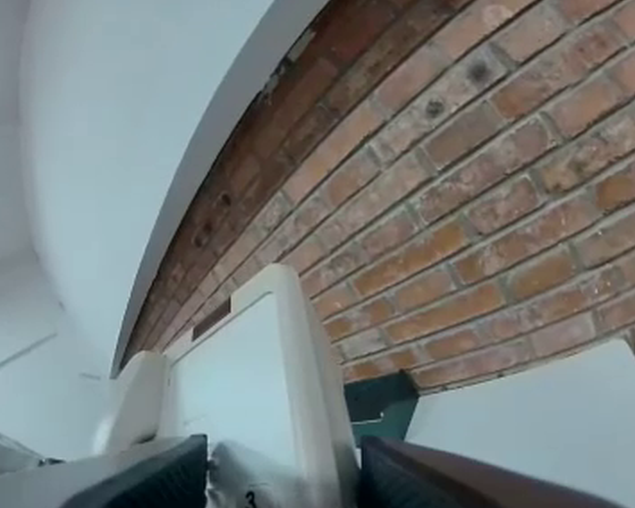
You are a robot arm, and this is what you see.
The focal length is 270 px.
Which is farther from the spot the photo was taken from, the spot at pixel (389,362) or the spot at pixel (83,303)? the spot at pixel (83,303)
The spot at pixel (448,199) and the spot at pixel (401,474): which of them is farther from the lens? the spot at pixel (448,199)
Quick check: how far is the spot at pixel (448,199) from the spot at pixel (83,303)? 2.09 m
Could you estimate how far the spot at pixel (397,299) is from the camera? 0.51 m
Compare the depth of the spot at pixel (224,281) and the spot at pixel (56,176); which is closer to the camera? the spot at pixel (224,281)
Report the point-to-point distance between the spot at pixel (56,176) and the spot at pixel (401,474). 1.63 m
